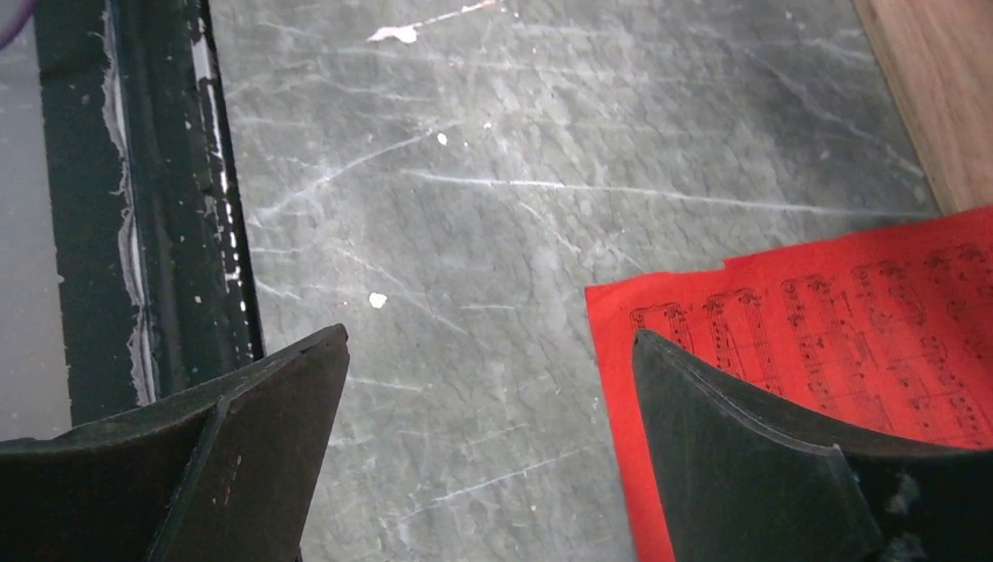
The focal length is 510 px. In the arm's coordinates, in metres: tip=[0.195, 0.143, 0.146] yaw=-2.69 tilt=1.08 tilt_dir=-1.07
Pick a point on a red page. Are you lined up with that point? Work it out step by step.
Red page: at (842, 321)
Going straight down, the gripper lands at: (518, 362)
Offset right in the image: about 0.172 m
Offset up in the image: about 0.021 m
Image right, in the arm's axes = (cos(yaw), sin(yaw)) = (cos(-2.69), sin(-2.69)) = (-0.900, -0.436)
Image up, in the arm's axes = (-sin(yaw), cos(yaw)) = (0.436, -0.900)
Move = offset right * image right + offset up * image up = 0.172 * (-0.900, -0.436) + 0.021 * (0.436, -0.900) = (-0.146, -0.094) m
Target = tip + move = (0.195, 0.143) + (-0.146, -0.094) = (0.049, 0.049) m
Length of the move = sqrt((-0.146)^2 + (-0.094)^2) = 0.174 m
Lined up (within 0.02 m)? 0.174 >= 0.02, so no
